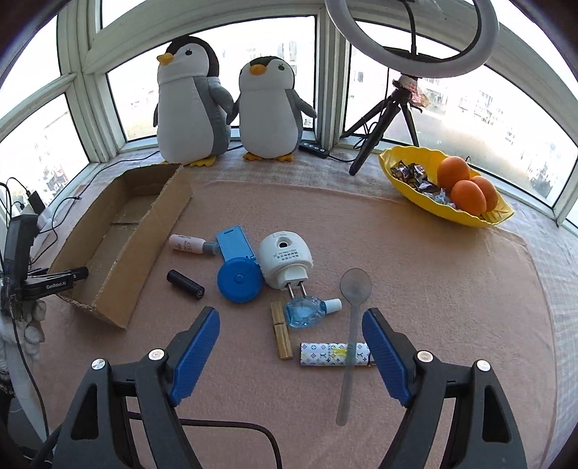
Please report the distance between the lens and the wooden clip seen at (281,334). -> 20 centimetres
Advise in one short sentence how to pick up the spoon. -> Grip it across its narrow handle and lift it gently, keeping clear of the patterned item beside it.
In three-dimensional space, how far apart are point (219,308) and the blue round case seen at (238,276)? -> 4 centimetres
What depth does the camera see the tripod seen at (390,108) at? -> 30 centimetres
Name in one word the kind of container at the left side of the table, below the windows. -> box
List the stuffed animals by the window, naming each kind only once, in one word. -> penguins
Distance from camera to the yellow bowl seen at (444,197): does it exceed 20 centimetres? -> yes
